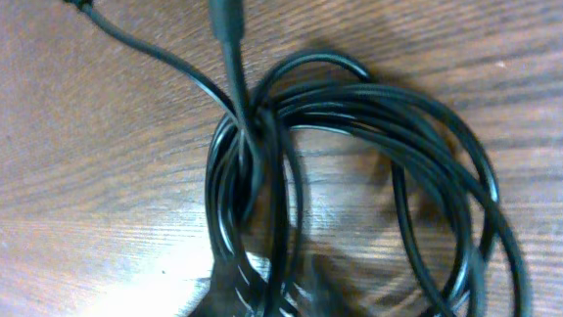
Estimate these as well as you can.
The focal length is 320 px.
The spot at (111, 310) vs the spot at (448, 70): is the first one nearer the camera? Nope
What's the range from the camera to the spot at (452, 203)? In cm, please. Leave out the unit. 8.5
Give me the depth of the spot at (101, 1). In cm, please. Leave out the unit. 14.9
